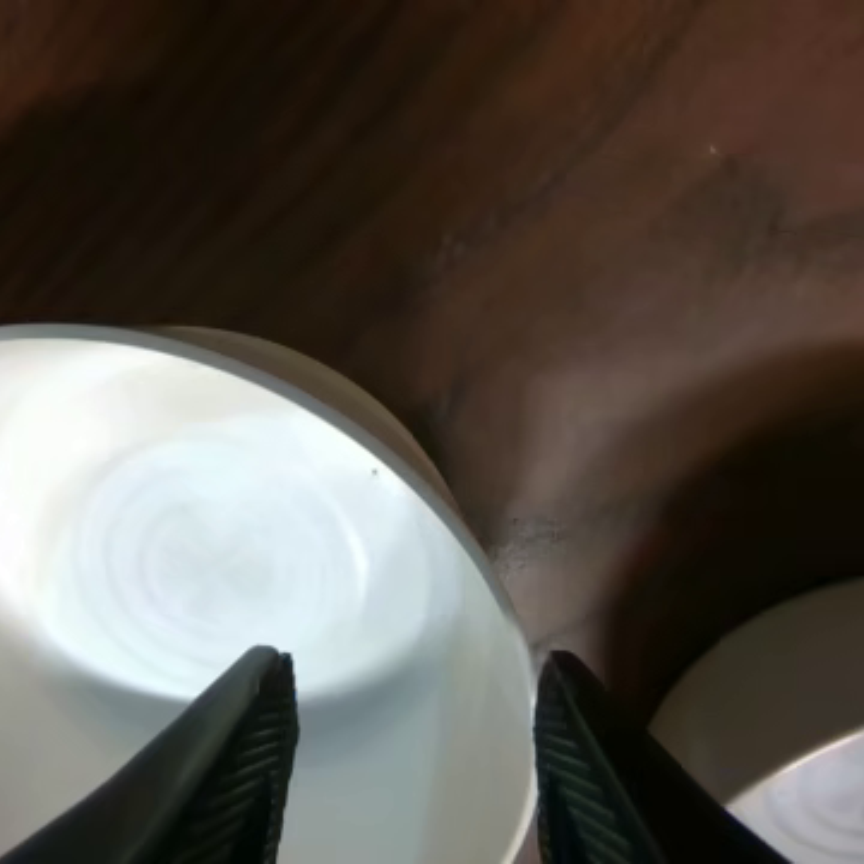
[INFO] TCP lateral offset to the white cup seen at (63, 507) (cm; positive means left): 6.3
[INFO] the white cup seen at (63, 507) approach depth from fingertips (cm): 5.2
